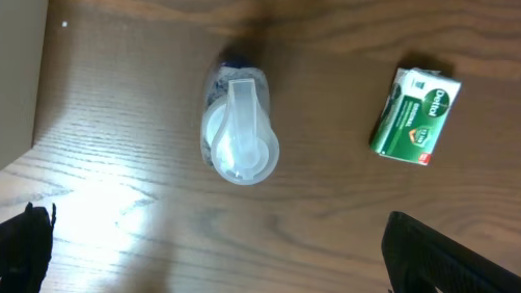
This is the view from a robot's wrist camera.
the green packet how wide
Approximately 6 centimetres.
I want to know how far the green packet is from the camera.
Approximately 31 centimetres.
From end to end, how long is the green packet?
Approximately 9 centimetres.
